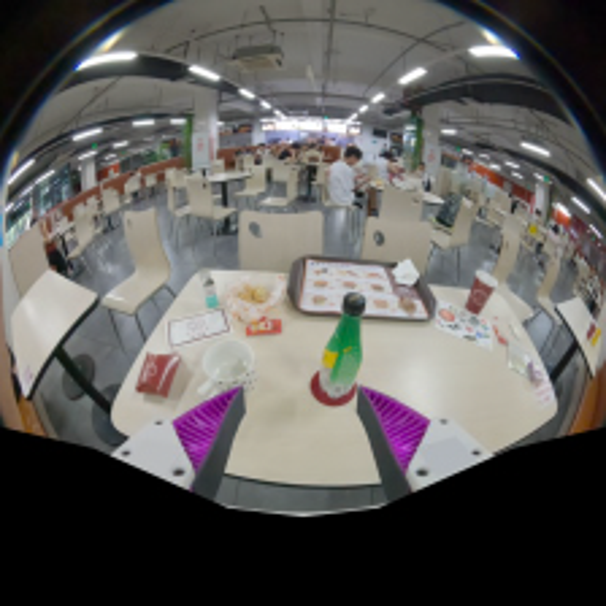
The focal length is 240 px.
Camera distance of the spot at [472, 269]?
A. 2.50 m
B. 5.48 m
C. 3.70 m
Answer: A
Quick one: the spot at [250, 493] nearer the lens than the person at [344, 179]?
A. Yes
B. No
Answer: A
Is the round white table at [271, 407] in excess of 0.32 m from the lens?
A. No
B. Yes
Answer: B
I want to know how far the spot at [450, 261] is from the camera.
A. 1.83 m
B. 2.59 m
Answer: B
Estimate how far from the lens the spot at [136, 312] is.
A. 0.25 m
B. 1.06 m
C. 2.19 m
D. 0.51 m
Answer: B
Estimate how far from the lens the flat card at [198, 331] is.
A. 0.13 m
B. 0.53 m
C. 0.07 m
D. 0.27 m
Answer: B
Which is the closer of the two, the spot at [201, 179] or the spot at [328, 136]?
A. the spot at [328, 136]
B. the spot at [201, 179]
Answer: B
